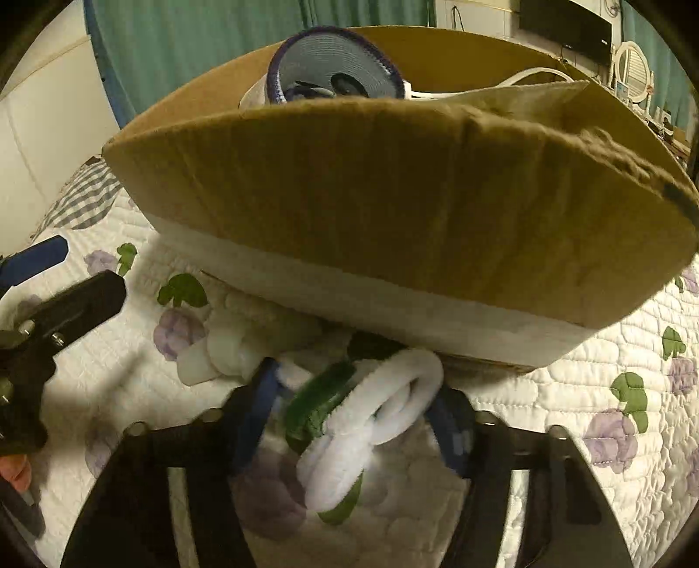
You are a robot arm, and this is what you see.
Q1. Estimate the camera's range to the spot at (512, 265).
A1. 0.048 m

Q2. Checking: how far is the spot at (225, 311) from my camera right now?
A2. 0.150 m

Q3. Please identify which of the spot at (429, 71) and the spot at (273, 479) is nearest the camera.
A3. the spot at (273, 479)

